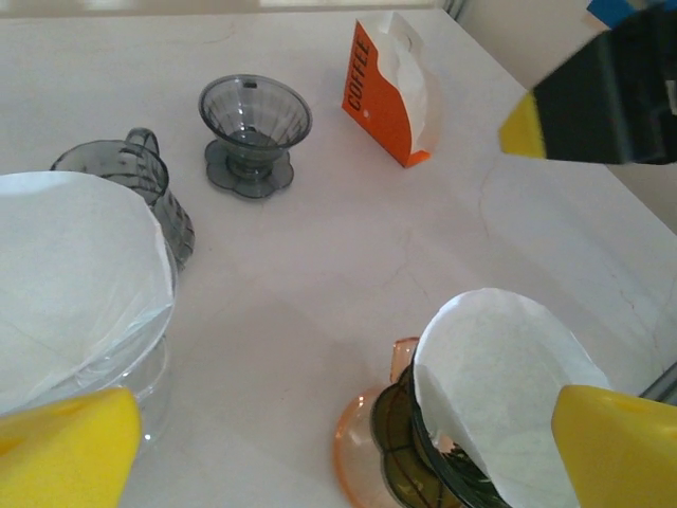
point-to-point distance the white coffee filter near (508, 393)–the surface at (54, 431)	22.6 centimeters.
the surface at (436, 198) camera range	51.2 centimeters.
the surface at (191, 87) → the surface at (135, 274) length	38.9 centimeters.
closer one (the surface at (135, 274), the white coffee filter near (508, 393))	The surface at (135, 274).
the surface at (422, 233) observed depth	47.3 centimeters.
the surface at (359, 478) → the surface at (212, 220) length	26.4 centimeters.
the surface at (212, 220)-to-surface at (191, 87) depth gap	9.7 centimeters.
